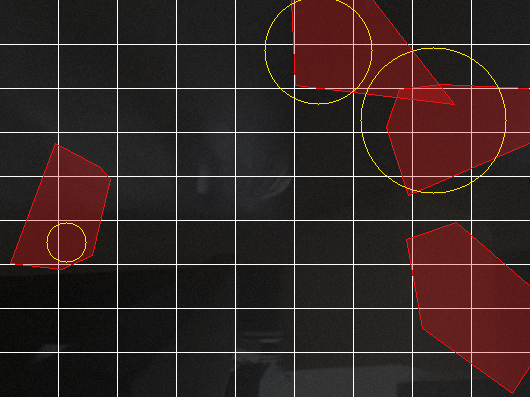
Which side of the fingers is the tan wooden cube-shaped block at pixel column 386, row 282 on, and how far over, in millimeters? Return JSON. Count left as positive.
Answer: {"left_mm": -2}
